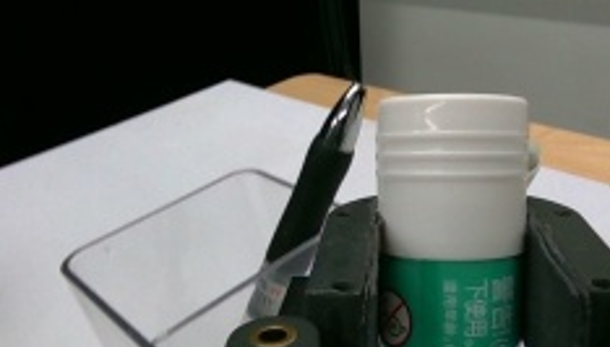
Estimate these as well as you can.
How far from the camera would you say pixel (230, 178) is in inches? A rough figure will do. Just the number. 7
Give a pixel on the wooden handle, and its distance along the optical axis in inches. Not in view
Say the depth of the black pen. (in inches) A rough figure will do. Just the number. 6
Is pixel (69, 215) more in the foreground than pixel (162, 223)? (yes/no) No
